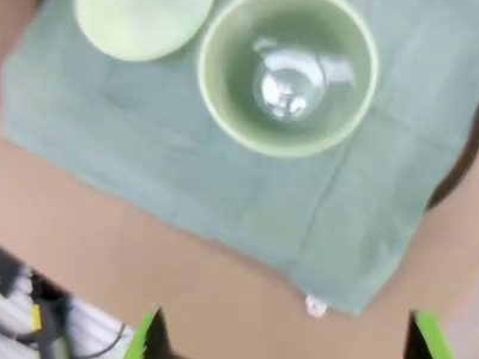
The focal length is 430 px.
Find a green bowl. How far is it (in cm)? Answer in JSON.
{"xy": [283, 92], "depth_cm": 33.3}
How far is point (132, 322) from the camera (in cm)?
42.0
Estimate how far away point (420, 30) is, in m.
0.347
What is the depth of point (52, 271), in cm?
41.0
